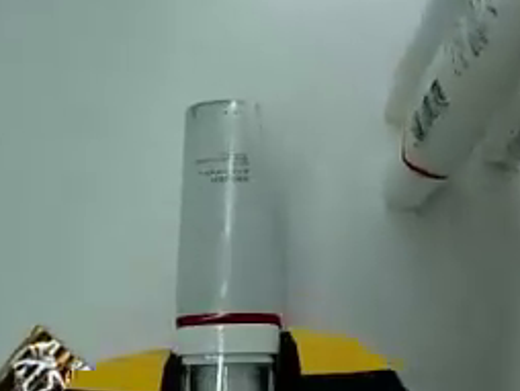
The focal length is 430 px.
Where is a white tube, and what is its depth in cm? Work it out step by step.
Position in the image: (228, 254)
Edges: (179, 283), (284, 285)
Apparent size = √((284 - 179)² + (285 - 283)²) = 105 px
Actual size ≈ 2.8 cm
Distance = focal length · actual size / apparent size = 430 · 2.8 / 105 = 11.5 cm
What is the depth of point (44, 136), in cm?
22.0
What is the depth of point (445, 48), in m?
0.14
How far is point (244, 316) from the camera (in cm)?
10.0
